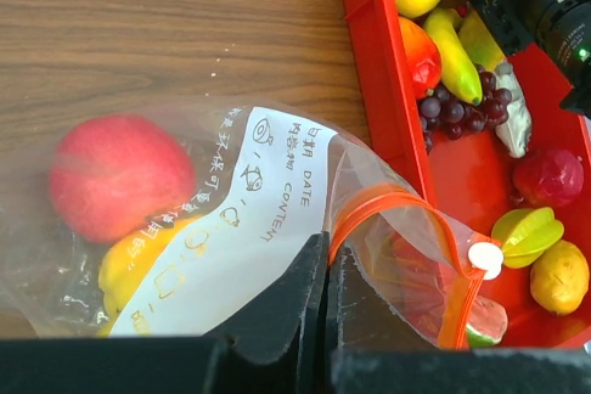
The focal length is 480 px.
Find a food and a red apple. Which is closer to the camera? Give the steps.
Food: pixel (559, 280), depth ≈ 52.0 cm
Red apple: pixel (119, 170), depth ≈ 26.2 cm
Compare the depths: 26.2 < 52.0
Answer: red apple
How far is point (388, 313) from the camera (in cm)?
8.9
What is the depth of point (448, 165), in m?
0.516
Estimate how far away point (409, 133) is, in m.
0.393
